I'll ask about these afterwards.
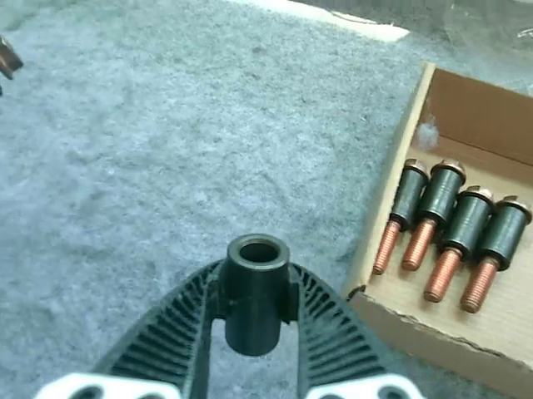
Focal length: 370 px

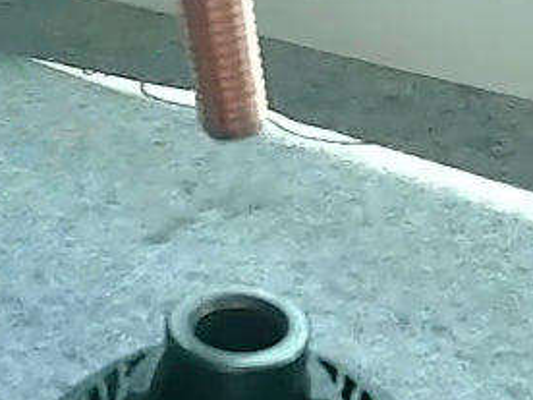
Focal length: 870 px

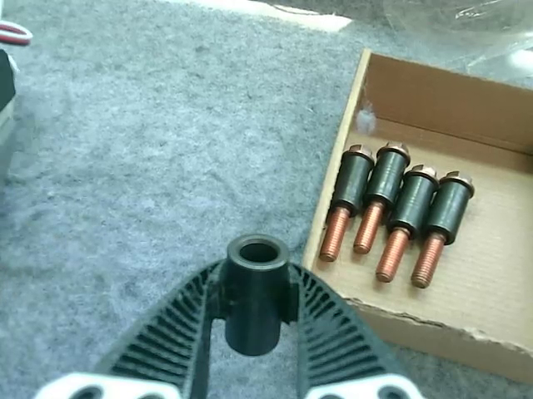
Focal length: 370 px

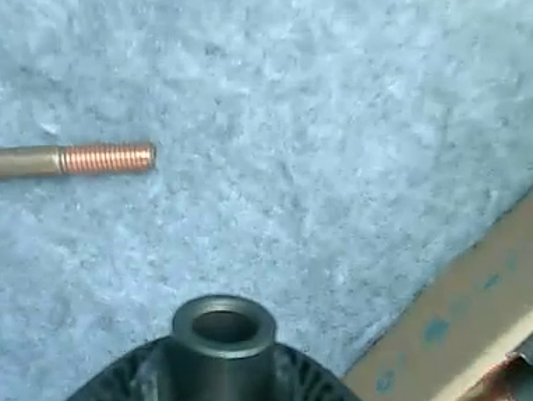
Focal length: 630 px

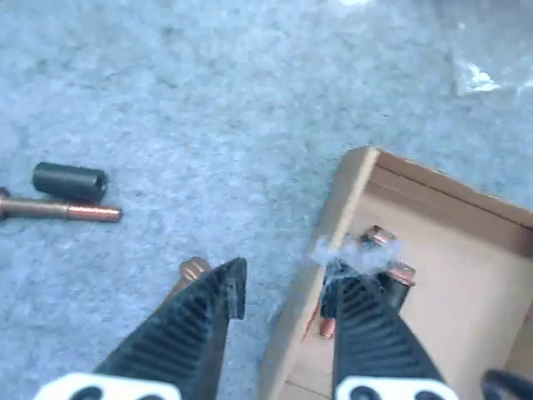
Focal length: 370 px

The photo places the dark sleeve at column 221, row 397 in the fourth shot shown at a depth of 111 millimeters.
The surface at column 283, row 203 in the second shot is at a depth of 413 millimeters.
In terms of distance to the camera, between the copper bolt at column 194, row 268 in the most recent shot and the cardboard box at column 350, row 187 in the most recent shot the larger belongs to the copper bolt.
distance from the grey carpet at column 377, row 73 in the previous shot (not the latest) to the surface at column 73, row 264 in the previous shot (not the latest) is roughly 118 millimeters
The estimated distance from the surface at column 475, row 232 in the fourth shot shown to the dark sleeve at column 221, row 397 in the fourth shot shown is 131 millimeters.
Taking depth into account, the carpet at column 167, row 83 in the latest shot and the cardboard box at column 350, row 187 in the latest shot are 124 millimeters apart.
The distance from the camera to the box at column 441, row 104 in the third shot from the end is 240 millimeters.
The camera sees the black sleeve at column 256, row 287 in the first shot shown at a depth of 109 millimeters.
